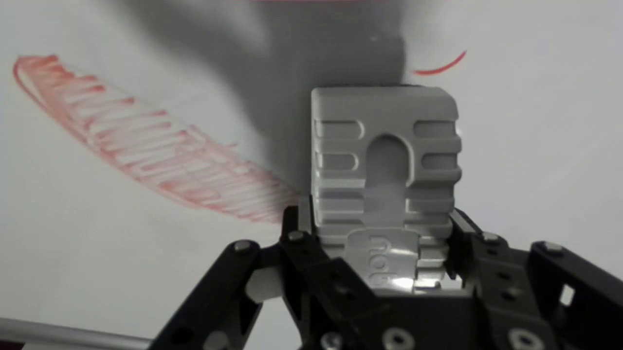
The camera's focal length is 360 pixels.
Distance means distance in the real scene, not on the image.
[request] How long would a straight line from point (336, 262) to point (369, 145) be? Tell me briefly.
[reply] ~47 mm
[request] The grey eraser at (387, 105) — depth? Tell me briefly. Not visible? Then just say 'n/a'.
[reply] Close to 130 mm.
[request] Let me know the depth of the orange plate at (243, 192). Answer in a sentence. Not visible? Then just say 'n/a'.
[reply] n/a
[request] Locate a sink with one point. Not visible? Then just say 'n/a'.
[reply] n/a
